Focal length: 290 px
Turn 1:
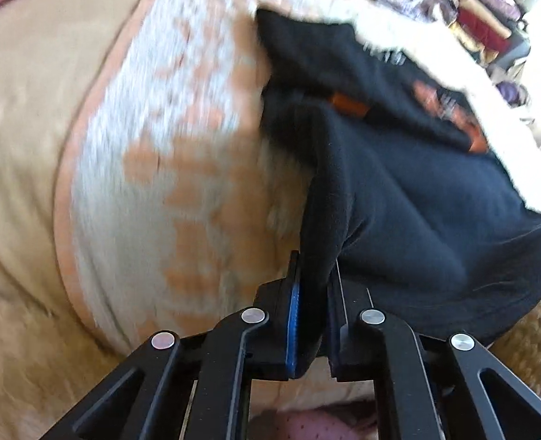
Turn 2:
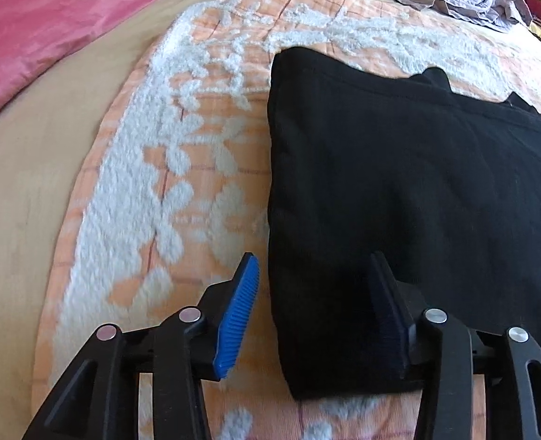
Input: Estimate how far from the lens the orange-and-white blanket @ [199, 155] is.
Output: Looks like 0.189 m.
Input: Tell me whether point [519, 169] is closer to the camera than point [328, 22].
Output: yes
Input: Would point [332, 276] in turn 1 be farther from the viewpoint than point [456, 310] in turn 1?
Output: no
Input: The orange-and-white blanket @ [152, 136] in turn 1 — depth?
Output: Around 0.185 m.
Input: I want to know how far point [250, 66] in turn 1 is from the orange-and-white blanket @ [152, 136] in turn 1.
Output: Just about 0.139 m.
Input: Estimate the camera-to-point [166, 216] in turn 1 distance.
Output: Roughly 0.170 m.
